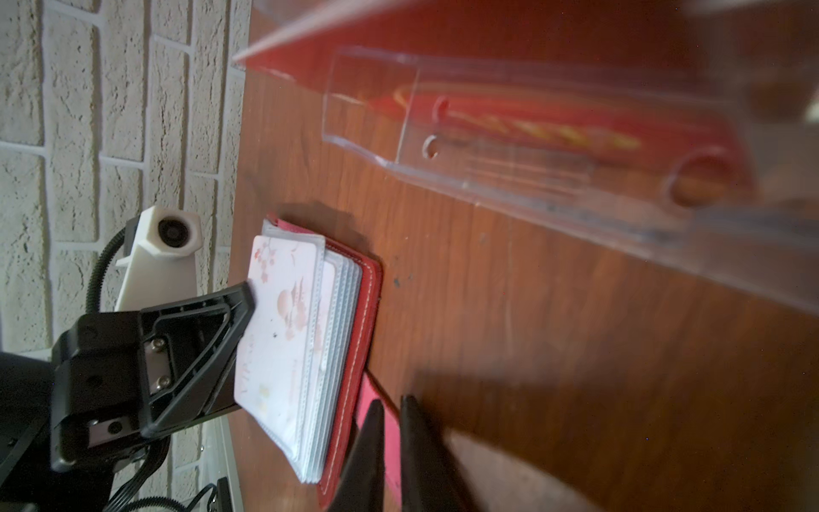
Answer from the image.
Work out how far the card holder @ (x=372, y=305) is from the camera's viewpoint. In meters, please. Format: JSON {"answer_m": 0.116}
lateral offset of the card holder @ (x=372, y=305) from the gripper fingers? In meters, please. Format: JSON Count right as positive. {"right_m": -0.007}
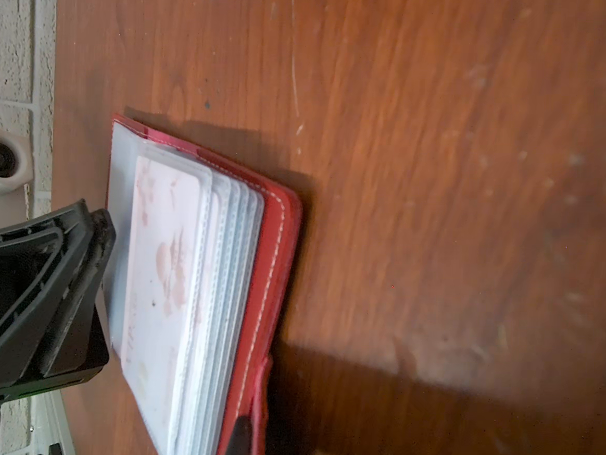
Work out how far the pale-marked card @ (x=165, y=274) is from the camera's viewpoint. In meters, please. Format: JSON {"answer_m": 0.114}
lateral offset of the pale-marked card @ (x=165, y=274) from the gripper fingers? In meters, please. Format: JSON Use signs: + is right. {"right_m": -0.029}
